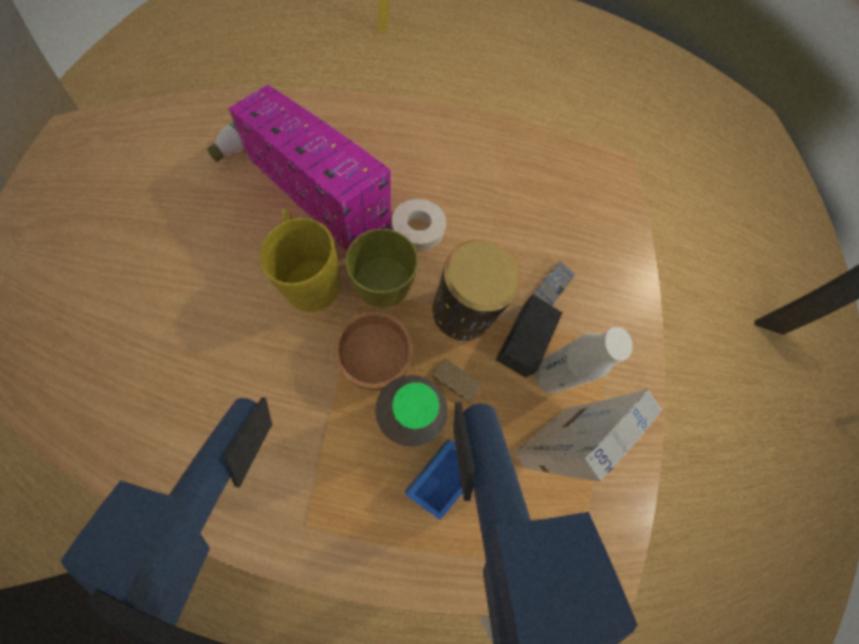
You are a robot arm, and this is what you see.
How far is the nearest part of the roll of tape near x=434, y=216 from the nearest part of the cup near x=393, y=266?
about 1.9 cm
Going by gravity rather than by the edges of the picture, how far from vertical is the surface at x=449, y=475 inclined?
about 89 deg
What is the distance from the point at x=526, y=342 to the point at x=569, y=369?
about 7.0 cm
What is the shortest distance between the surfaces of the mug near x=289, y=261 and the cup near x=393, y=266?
about 0.9 cm
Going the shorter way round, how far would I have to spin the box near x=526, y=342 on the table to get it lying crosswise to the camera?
about 59 deg
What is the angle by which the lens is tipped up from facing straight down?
about 19 deg
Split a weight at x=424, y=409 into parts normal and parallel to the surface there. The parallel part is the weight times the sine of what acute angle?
about 0 deg
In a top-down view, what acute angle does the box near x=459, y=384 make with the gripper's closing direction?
about 35 deg
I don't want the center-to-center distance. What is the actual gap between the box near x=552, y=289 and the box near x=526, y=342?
about 0.8 cm
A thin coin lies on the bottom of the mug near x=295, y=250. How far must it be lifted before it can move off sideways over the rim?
about 8.5 cm
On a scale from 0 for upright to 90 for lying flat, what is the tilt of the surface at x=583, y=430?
about 0 deg
